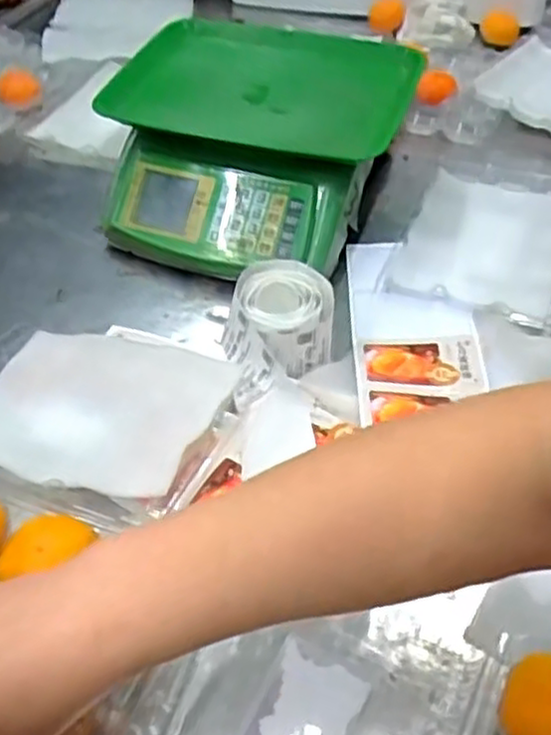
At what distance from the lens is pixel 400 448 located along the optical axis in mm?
326

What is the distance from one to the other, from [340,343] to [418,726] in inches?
12.96

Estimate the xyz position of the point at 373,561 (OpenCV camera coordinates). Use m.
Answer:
(0.043, 0.084, 0.319)

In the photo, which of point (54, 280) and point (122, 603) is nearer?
point (122, 603)

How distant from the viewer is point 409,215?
0.76 m

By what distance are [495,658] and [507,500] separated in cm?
19.9

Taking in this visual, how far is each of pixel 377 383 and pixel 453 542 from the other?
0.959 ft

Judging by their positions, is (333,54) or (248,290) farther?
(333,54)

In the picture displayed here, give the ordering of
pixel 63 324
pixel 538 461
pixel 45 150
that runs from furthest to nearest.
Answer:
1. pixel 45 150
2. pixel 63 324
3. pixel 538 461

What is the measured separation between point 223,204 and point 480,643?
441 mm

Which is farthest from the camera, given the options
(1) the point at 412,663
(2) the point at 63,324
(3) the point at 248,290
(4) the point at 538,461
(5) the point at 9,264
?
(5) the point at 9,264

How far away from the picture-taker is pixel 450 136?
2.840 feet

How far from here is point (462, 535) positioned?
317 mm

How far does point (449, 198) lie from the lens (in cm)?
77.0

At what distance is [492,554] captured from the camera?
32.4cm

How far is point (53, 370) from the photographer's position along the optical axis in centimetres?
59.6

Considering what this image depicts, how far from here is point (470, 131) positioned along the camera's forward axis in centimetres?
87.3

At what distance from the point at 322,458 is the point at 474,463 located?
0.07 metres

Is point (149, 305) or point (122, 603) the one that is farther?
point (149, 305)

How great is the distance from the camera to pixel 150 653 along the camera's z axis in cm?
30.8

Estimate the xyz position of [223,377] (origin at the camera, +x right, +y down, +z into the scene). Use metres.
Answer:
(-0.041, 0.008, 0.580)

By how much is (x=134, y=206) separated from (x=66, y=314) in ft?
0.40

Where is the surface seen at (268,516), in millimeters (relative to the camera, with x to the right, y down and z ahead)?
(-3, 65, 321)
